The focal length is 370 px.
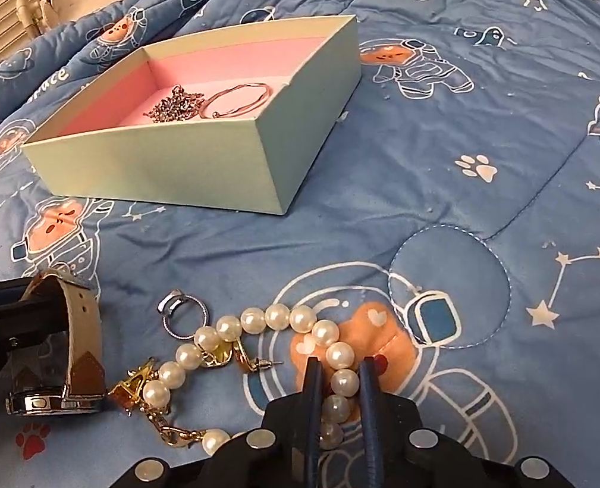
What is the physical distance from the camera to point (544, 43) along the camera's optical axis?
25.2 centimetres

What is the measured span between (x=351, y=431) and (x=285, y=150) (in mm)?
112

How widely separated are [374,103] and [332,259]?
0.122 m

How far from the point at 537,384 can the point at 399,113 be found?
6.54 inches

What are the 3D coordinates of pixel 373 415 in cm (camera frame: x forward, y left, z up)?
(8.6, -1.8, -4.4)

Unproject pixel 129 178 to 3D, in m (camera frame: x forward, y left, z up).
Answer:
(0.179, 0.091, 0.036)

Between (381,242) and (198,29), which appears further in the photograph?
(198,29)

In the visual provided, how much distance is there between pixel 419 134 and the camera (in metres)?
0.188

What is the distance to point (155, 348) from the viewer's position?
13.5 centimetres

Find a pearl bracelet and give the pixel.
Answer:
(274,320)

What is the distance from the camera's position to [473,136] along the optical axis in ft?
0.593

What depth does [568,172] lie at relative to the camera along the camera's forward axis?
0.504 feet

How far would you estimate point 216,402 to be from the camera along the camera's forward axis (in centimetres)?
11.8

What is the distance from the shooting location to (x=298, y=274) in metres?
0.144

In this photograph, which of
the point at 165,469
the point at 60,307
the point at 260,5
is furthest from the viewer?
the point at 260,5

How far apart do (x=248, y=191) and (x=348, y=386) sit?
0.090 meters

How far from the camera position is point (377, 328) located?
12.7cm

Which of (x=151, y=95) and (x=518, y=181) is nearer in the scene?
(x=518, y=181)
